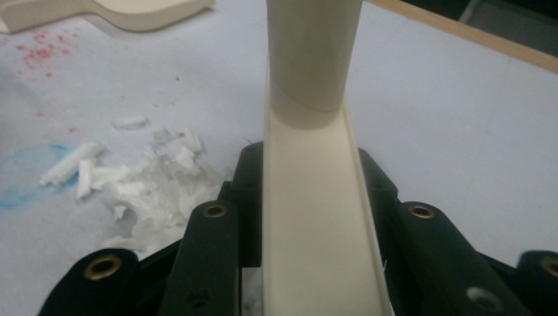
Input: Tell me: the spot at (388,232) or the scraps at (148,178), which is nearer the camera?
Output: The spot at (388,232).
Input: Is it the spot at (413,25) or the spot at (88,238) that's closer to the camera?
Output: The spot at (88,238).
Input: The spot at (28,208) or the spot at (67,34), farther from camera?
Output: The spot at (67,34).
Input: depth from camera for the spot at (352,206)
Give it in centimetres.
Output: 7.7 cm.
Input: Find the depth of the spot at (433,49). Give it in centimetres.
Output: 30.9 cm.
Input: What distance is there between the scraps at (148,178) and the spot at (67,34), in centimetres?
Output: 18.7 cm.
